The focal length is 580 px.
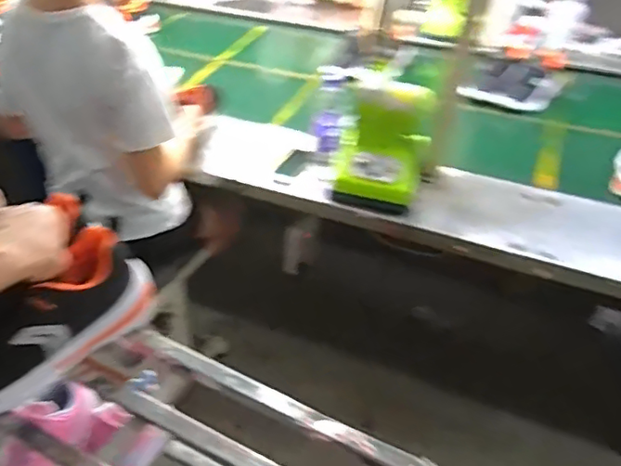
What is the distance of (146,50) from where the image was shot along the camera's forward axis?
1456mm

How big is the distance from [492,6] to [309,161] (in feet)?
3.947

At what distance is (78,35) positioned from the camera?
1132mm

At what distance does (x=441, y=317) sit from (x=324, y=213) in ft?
3.318

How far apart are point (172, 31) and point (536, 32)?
1386 millimetres

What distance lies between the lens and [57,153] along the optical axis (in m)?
1.269

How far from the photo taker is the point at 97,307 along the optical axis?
1.951 feet

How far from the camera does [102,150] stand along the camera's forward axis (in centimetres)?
124.1

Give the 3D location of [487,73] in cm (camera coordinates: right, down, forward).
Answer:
(53.8, -48.5, 194.7)

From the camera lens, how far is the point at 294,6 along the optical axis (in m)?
2.540

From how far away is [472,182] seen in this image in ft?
4.823

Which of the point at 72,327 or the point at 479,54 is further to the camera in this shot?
the point at 479,54

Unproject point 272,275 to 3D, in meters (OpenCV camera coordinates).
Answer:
(-0.166, 0.180, 2.420)

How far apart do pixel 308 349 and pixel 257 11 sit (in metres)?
1.409

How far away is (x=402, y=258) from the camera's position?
2.341 metres

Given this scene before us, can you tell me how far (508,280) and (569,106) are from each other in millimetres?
611

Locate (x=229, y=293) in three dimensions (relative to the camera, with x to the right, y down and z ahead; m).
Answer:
(-0.340, 0.255, 2.376)

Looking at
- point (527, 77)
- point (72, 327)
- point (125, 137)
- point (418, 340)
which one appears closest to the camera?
point (72, 327)

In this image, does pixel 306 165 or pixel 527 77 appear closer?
pixel 306 165

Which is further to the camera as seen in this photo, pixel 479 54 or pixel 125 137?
pixel 479 54

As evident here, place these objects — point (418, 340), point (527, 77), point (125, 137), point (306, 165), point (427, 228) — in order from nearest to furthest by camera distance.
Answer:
point (125, 137) → point (427, 228) → point (306, 165) → point (527, 77) → point (418, 340)

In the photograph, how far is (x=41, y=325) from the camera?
544 mm

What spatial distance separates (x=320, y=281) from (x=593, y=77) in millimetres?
1170
